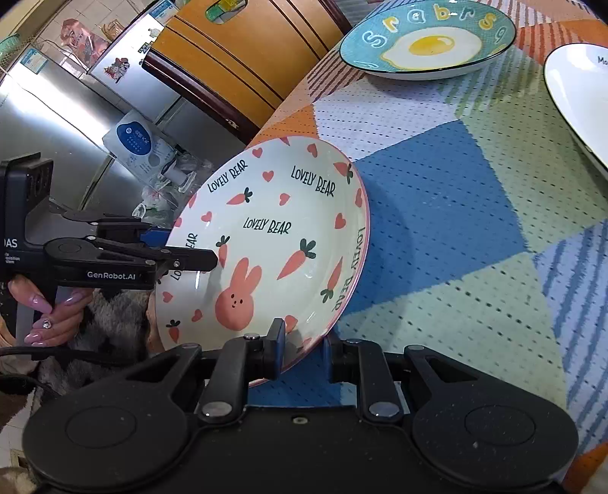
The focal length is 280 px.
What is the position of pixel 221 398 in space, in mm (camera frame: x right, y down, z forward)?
(-19, 32, 61)

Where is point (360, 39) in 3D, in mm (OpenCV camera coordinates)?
(73, -267, 252)

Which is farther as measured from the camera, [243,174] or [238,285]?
[243,174]

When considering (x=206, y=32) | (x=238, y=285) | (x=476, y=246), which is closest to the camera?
(x=476, y=246)

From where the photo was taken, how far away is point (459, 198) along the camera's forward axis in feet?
0.50

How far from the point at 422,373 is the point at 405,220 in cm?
12.0

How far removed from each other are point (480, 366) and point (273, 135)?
0.947 feet

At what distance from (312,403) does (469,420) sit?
0.397 ft

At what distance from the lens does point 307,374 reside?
164 millimetres

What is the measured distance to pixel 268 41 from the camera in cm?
43.1

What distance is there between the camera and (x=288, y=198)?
0.20 metres

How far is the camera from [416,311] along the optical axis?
0.479 feet

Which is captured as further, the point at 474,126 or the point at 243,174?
the point at 243,174

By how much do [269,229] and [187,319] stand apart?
9.2cm

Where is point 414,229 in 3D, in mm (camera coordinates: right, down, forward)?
(71, -22, 165)

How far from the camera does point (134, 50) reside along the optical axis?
0.73 metres

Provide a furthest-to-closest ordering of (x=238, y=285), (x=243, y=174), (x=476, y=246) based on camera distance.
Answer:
(x=243, y=174) > (x=238, y=285) > (x=476, y=246)

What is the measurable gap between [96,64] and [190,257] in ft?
3.77

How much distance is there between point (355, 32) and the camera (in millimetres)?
251

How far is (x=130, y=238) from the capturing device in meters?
0.24

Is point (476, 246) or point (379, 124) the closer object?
point (476, 246)

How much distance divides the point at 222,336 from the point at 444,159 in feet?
0.64

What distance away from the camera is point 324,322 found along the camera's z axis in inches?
5.06
